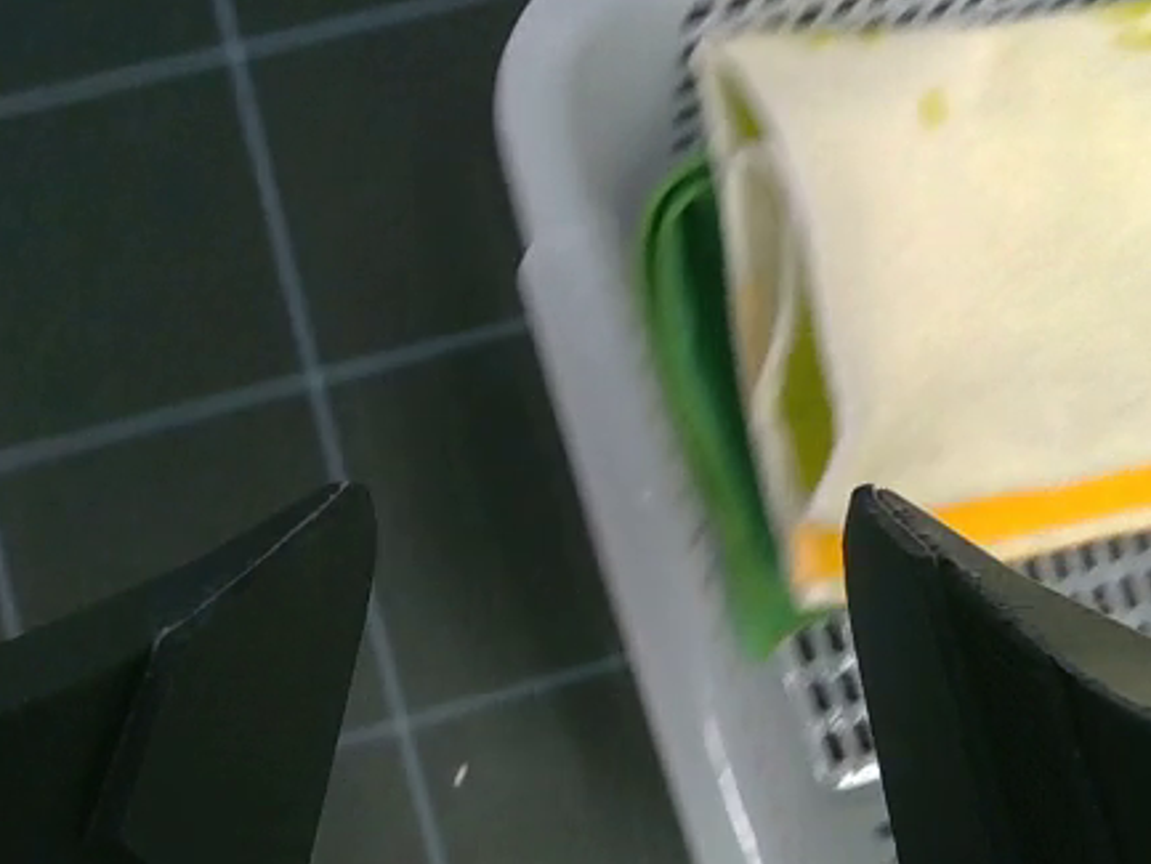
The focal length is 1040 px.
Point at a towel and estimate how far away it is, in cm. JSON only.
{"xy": [1101, 269], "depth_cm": 27.0}
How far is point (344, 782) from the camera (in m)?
0.312
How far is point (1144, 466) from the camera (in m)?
0.272
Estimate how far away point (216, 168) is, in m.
0.327
